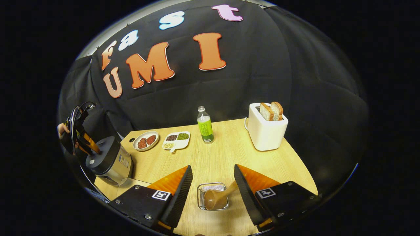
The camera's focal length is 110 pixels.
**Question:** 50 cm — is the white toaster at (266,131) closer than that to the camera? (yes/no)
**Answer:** yes

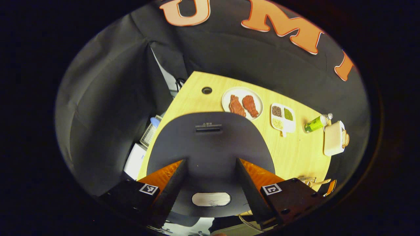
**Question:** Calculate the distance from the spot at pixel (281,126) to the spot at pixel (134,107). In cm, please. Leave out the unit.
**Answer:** 98.9

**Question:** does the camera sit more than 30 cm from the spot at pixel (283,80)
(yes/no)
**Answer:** yes

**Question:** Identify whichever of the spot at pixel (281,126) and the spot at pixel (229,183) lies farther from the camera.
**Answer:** spot at pixel (281,126)

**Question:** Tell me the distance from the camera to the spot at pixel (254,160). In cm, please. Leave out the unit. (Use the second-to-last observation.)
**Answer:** 37.7

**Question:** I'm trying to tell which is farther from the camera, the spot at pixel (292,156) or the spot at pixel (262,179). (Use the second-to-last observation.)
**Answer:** spot at pixel (292,156)

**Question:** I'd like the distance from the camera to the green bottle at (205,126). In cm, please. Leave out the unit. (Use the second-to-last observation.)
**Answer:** 48.0

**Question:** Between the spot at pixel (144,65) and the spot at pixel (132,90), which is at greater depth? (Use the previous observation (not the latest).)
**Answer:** spot at pixel (132,90)

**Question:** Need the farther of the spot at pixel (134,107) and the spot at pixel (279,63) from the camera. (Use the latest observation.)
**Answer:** spot at pixel (134,107)

